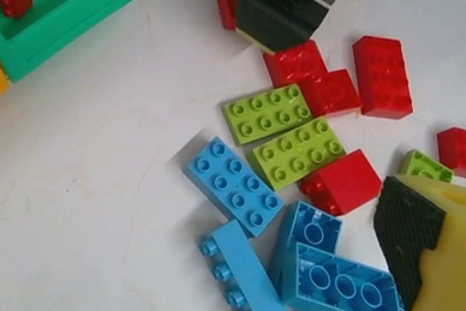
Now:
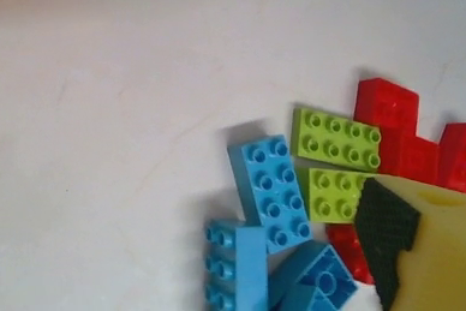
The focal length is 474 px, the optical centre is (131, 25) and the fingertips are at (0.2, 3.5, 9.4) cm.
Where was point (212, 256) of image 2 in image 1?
[214, 266]
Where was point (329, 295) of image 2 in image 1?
[319, 243]
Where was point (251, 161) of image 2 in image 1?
[200, 172]
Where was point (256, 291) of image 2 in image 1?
[255, 274]
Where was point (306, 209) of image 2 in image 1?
[267, 183]
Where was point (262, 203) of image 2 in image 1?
[227, 200]
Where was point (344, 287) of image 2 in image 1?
[331, 227]
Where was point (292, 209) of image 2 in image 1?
[253, 191]
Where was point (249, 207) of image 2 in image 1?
[223, 208]
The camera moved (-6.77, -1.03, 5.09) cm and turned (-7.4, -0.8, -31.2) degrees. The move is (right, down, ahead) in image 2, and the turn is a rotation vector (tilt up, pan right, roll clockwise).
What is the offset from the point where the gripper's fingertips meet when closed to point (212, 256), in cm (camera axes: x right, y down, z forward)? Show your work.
In image 1: (214, 266)
Lens distortion: small
Without the rotation = (214, 266) rotated by (7.4, 0.8, 31.2) degrees = (102, 205)
Disparity in x = 102 - 212 = -110 px
Pixels from centre = 102 - 131 = -29 px
Depth = (focal length × move right - pixels from centre × move ahead) / disparity = (474 × (-6.77) - (-29) × 5.09) / (-110) = (-3208.98 - (-147.61)) / (-110) = -3061.37 / (-110) = 27.8 cm
Right of the camera ≈ 4.8 cm
Down from the camera ≈ 13.7 cm
From the fingertips = (right, down, depth) - fingertips = (4.8, 13.7, 27.8) - (0.2, 3.5, 9.4) = (4.6, 10.2, 18.4) cm
Is that point where the fingertips would close? no
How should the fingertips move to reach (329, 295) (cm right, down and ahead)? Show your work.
In image 1: (319, 243)
Lens distortion: small
Without the rotation = (319, 243) rotated by (7.4, 0.8, 31.2) degrees = (198, 238)
Disparity in x = 198 - 329 = -131 px
Pixels from centre = 198 - 131 = 67 px
Depth = (focal length × move right - pixels from centre × move ahead) / disparity = (474 × (-6.77) - 67 × 5.09) / (-131) = (-3208.98 - 341.03) / (-131) = -3550.01 / (-131) = 27.1 cm
Right of the camera ≈ 11.5 cm
Down from the camera ≈ 15.7 cm
From the fingertips = (right, down, depth) - fingertips = (11.5, 15.7, 27.1) - (0.2, 3.5, 9.4) = (11.3, 12.2, 17.7) cm
Is that point where the fingertips would close? no
